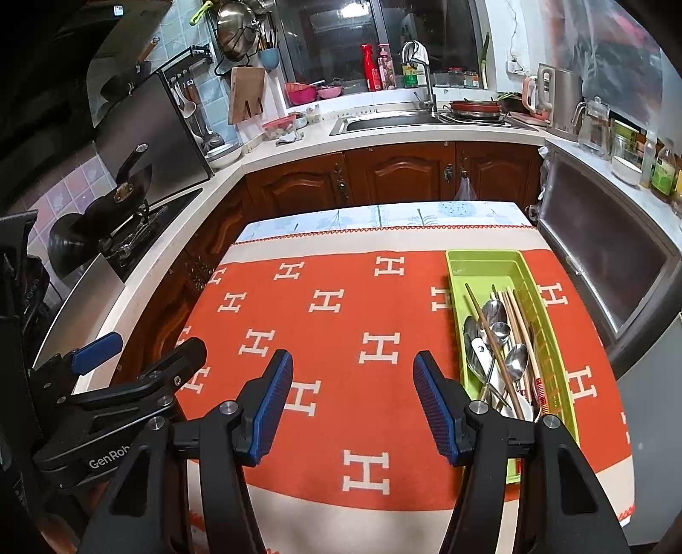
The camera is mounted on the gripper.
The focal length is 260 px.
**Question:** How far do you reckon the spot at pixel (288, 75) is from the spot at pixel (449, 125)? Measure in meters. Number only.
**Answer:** 0.94

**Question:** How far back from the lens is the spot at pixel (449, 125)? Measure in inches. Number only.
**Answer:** 28

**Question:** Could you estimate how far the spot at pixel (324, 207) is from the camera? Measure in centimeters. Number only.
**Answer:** 88

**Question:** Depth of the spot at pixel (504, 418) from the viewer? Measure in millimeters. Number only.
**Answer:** 69

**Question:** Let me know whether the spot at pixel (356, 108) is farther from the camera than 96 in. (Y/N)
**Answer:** N.

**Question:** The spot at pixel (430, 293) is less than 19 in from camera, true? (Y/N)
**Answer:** Y.

